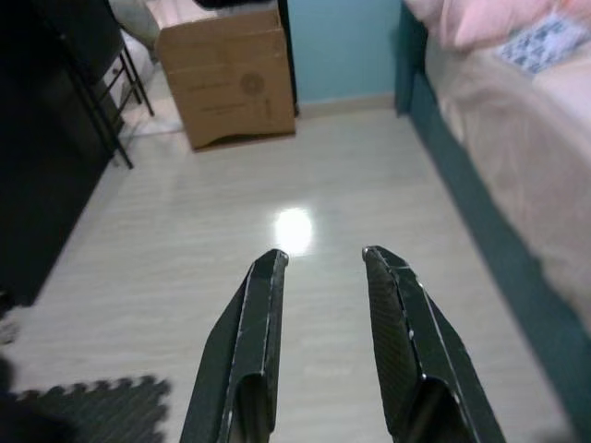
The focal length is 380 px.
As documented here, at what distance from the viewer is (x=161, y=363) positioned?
884 mm

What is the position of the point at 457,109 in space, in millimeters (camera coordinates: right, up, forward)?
(425, 297, 1012)

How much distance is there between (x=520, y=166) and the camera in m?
0.77

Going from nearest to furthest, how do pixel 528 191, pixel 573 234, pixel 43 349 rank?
pixel 573 234
pixel 528 191
pixel 43 349

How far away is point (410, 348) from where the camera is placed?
7.1 centimetres

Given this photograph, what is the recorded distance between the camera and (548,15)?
918mm

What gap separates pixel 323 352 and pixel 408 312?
83.3cm

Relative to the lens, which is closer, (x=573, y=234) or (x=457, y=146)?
(x=573, y=234)

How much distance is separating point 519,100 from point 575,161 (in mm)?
205

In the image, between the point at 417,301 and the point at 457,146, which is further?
the point at 457,146

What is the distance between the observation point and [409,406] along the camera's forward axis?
70 mm

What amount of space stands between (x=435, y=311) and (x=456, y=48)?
1026 mm

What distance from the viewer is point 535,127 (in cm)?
72.4

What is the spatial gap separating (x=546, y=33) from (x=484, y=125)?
218 mm

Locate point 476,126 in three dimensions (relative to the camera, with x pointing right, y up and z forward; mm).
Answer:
(437, 229, 927)

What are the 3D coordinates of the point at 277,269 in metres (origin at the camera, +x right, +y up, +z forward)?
(-0.005, -0.012, 0.093)

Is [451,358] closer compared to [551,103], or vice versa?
[451,358]

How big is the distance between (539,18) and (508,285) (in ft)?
2.14

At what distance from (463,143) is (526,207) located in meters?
0.31

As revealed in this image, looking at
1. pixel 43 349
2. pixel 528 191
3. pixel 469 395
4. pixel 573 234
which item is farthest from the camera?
pixel 43 349

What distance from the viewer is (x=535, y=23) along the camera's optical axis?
3.029 ft

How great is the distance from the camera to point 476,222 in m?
0.99

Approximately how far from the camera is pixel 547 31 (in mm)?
824
